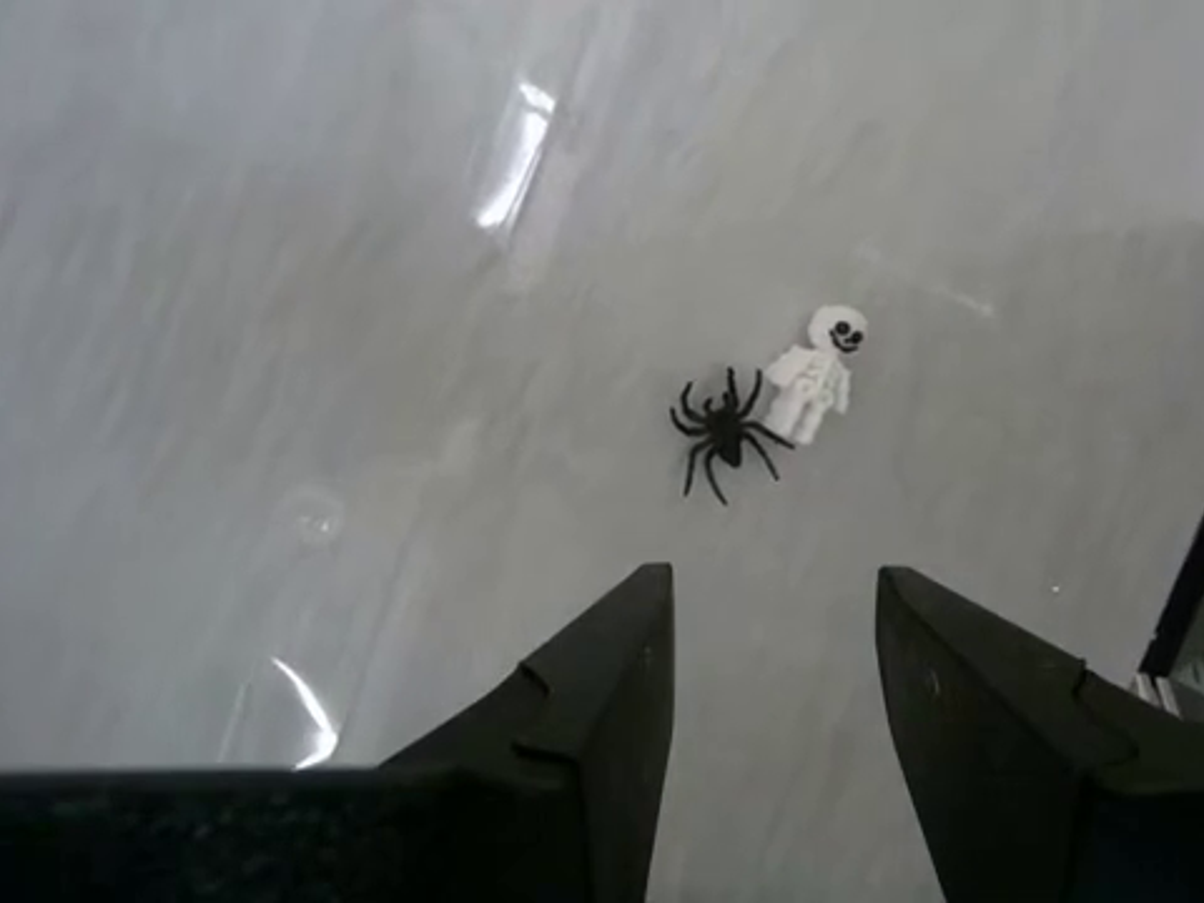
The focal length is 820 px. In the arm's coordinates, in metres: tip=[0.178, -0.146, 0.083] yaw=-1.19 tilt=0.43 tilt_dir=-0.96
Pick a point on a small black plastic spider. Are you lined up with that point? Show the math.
Small black plastic spider: at (718, 432)
Where the gripper would land: (591, 456)
Error right in the image: about 0.032 m
Error up in the image: about 0.004 m
Image right, in the arm's axes = (cos(yaw), sin(yaw)) = (cos(-1.19), sin(-1.19)) = (0.372, -0.928)
Image up, in the arm's axes = (-sin(yaw), cos(yaw)) = (0.928, 0.372)
Move = error right * image right + error up * image up = 0.032 * (0.372, -0.928) + 0.004 * (0.928, 0.372) = (0.016, -0.028) m
New position = tip + move = (0.178, -0.146) + (0.016, -0.028) = (0.194, -0.174) m
Distance to move = sqrt(0.016^2 + (-0.028)^2) = 0.032 m
Lined up (within 0.02 m)? 0.032 >= 0.02, so no
